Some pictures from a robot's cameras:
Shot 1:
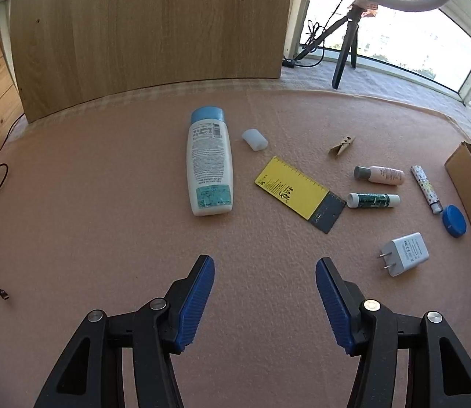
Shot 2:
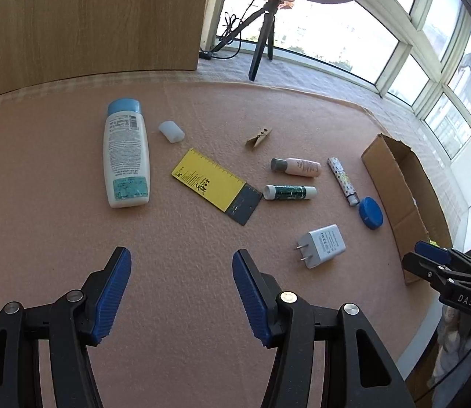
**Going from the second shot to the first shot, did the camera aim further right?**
no

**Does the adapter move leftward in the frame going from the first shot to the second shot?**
yes

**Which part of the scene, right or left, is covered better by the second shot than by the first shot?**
right

